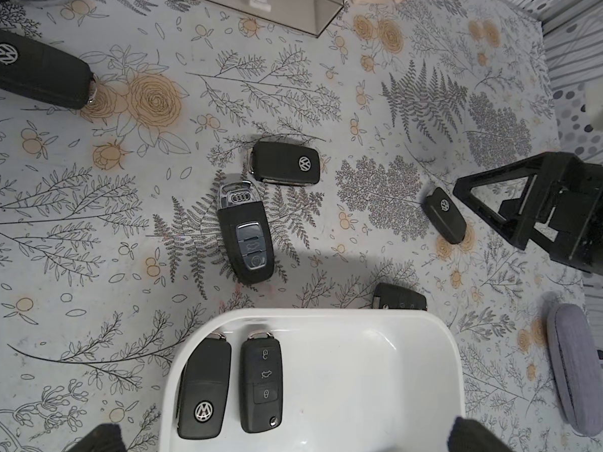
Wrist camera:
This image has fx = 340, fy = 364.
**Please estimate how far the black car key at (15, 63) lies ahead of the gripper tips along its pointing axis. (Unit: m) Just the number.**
0.178

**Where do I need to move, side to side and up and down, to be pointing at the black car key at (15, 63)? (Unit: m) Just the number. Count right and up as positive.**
(-0.169, +0.086)

